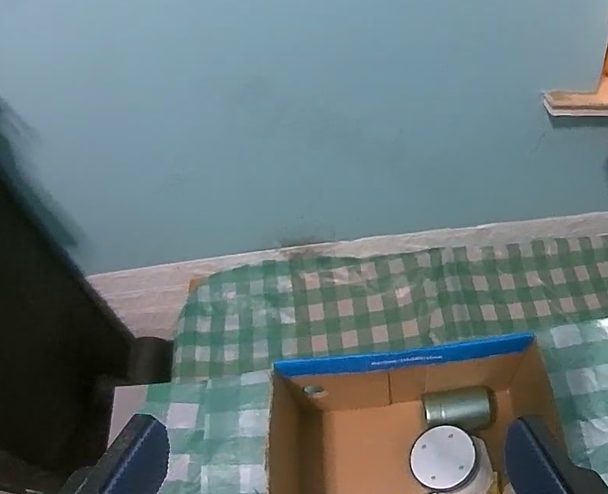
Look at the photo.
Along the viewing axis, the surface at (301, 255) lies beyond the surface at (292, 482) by 64.1cm.
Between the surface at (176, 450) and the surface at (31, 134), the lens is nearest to the surface at (176, 450).
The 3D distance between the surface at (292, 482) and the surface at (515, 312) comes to 65.2cm.
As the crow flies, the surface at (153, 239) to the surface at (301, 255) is 32.3cm.
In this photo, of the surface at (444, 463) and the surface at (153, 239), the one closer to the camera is the surface at (444, 463).
